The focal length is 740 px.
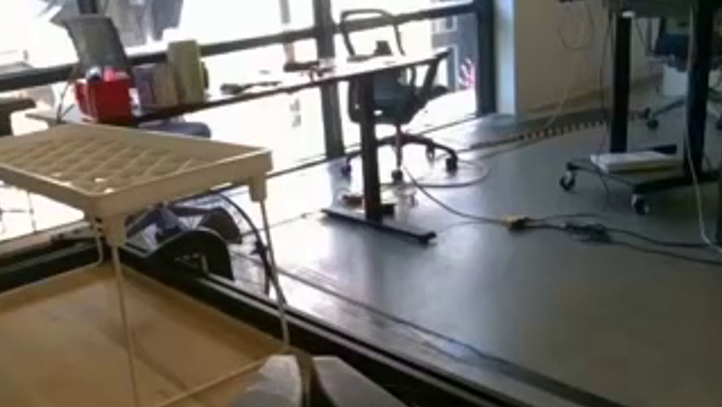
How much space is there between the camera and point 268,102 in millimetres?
3660

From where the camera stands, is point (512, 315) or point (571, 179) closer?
point (512, 315)

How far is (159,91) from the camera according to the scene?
2629 mm

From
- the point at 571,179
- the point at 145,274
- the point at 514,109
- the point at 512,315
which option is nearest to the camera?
the point at 145,274

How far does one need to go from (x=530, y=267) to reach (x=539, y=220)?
0.592 meters

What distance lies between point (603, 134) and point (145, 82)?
124.69 inches

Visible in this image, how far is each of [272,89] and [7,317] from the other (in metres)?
2.524

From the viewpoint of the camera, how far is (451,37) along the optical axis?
479.2cm

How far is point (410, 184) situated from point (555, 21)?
1.475 metres

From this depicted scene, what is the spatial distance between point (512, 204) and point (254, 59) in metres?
1.520

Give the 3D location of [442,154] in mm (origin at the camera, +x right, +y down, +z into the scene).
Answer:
(475, -287, 4663)

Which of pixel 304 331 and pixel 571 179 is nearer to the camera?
pixel 304 331

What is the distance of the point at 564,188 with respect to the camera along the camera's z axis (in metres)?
4.090

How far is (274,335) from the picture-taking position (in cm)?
57.5

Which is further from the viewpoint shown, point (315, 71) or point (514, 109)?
point (514, 109)

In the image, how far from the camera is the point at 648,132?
4.603 metres

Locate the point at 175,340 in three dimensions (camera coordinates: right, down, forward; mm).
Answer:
(-151, 112, 577)

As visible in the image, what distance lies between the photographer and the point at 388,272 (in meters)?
3.123

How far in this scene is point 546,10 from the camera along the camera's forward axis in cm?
480.7

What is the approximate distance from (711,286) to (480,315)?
836 millimetres

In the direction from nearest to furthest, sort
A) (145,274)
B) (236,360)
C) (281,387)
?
(281,387)
(236,360)
(145,274)

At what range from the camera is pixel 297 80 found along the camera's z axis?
335.8 centimetres

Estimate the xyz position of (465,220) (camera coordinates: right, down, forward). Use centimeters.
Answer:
(49.4, 9.2, 373.9)
